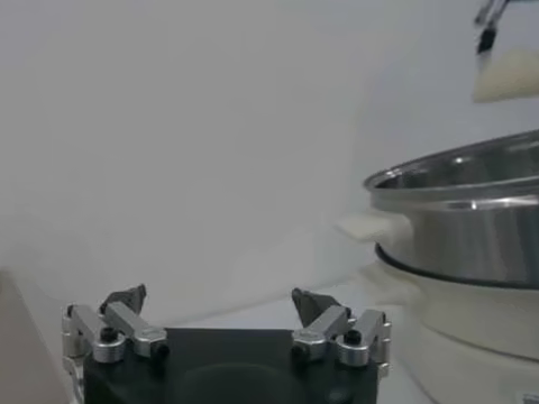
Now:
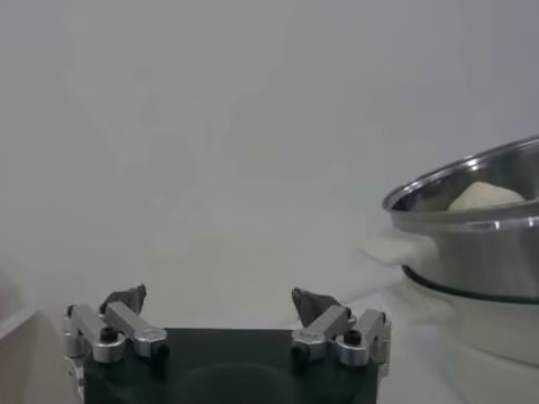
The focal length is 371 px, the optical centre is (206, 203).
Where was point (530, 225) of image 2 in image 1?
[506, 205]
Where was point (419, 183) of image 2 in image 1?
[401, 169]
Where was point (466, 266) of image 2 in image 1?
[438, 247]
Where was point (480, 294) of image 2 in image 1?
[448, 276]
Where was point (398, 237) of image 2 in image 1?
[374, 215]
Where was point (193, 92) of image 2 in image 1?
[184, 57]
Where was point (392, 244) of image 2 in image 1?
[368, 220]
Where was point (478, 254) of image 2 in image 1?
[452, 234]
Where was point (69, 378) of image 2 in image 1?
[28, 338]
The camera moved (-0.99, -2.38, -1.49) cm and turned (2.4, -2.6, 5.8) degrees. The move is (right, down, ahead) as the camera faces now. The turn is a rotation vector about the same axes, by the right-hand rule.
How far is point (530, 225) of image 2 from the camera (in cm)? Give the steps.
Same point in image 1: (506, 205)
Lens distortion: small
Corrected for the turn = (506, 205) rotated by (-2.4, 2.6, -5.8) degrees = (534, 189)
Disparity in y = 189 - 225 = -36 px
Pixels from centre = 189 - 203 = -14 px
Depth = (focal length * move down - pixels from centre * move ahead) / disparity = (371 * (-2.38) - (-14) * (-1.49)) / (-36) = (-882.98 - 20.86) / (-36) = -903.84 / (-36) = 25.1 cm
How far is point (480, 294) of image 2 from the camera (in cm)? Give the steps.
Same point in image 1: (448, 276)
Lens distortion: small
Corrected for the turn = (448, 276) rotated by (-2.4, 2.6, -5.8) degrees = (482, 268)
Disparity in y = 268 - 294 = -26 px
Pixels from centre = 268 - 203 = 65 px
Depth = (focal length * move down - pixels from centre * move ahead) / disparity = (371 * (-2.38) - 65 * (-1.49)) / (-26) = (-882.98 - (-96.85)) / (-26) = -786.13 / (-26) = 30.2 cm
